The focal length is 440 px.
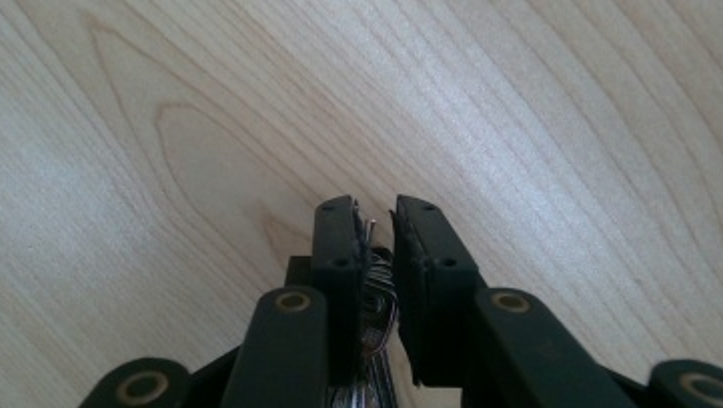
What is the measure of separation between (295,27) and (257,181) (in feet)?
0.14

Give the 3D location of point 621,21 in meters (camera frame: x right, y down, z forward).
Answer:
(0.069, -0.049, 0.120)

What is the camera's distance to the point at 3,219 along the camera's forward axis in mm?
117

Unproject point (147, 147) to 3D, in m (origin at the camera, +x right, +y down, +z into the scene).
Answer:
(-0.059, -0.016, 0.117)

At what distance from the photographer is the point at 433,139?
0.12 m

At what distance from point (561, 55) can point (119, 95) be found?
0.396 ft

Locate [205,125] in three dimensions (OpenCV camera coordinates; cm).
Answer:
(-4.3, -2.2, 11.7)

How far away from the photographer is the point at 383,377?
11.8 cm

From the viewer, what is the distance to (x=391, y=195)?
122 millimetres

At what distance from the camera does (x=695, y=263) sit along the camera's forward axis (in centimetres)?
12.8

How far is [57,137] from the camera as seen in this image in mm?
116

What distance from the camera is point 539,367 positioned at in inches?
2.27

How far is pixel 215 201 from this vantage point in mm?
119

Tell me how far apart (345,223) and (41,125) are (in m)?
0.09

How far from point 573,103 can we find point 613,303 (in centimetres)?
5.8

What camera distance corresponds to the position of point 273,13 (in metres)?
0.12

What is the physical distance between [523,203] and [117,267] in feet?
0.38

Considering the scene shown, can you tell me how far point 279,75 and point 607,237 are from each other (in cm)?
10.2
